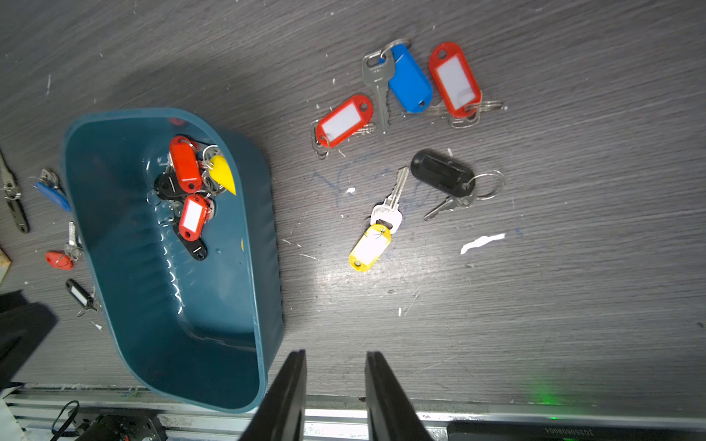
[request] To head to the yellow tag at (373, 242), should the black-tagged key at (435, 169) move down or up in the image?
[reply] down
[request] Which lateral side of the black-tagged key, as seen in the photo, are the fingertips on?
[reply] left
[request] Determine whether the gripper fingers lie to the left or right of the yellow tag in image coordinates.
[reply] left
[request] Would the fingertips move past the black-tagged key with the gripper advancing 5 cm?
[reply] nope
